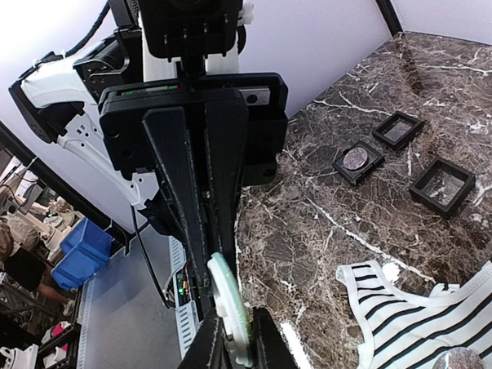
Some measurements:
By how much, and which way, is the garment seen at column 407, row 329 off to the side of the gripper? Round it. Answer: 0.14 metres right
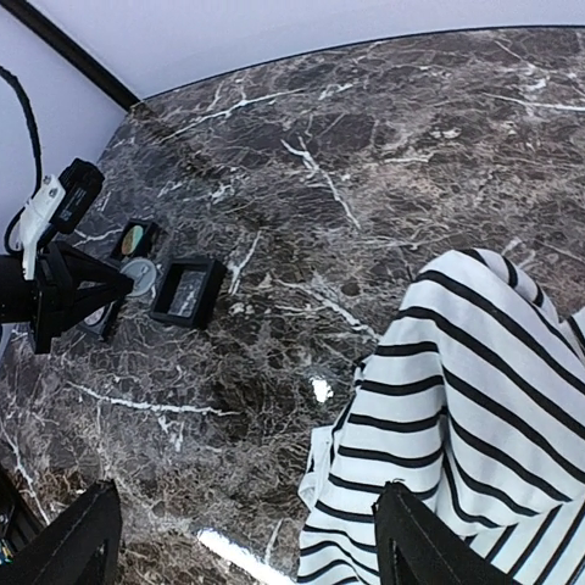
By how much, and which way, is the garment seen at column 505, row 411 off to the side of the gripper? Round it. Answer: 0.12 metres right
